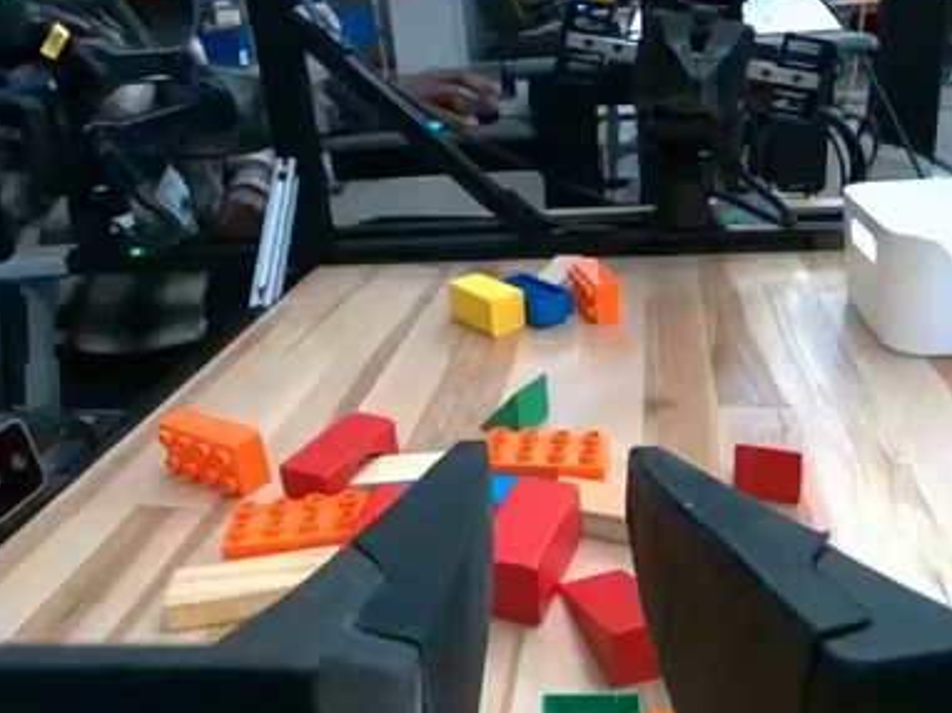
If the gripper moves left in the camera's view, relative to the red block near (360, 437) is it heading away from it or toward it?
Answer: toward it
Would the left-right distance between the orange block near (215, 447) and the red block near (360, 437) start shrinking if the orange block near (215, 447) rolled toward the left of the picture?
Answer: no
